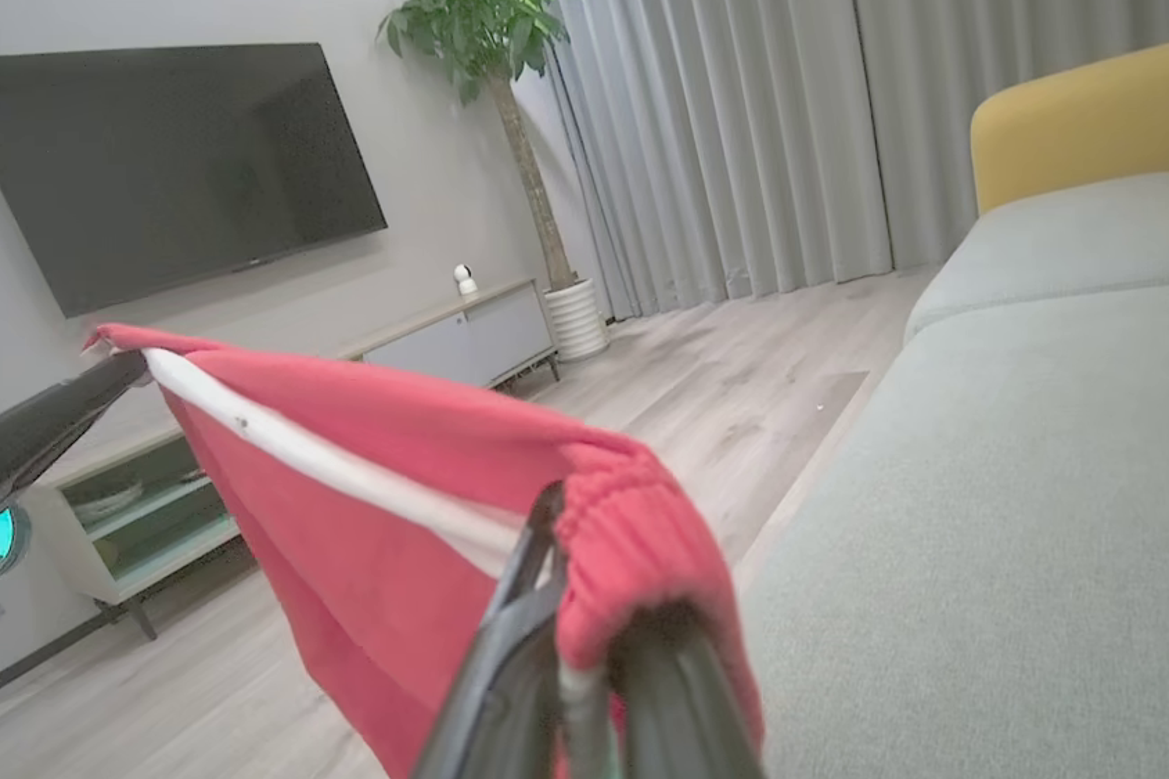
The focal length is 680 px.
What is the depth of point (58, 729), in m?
1.540
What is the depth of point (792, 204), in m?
3.411
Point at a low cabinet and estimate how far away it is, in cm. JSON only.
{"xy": [446, 336], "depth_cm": 268.9}
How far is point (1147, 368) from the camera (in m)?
0.782
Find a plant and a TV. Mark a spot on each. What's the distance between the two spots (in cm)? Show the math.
Plant: pixel (488, 4), depth ~ 295.3 cm
TV: pixel (155, 172), depth ~ 213.5 cm
Difference in the image plane ~ 141.6 cm
Depth difference = 295.3 - 213.5 = 81.8 cm
Straight-line distance = sqrt(difference in the image plane**2 + depth difference**2) = sqrt(141.6**2 + 81.8**2) = 163.5 cm
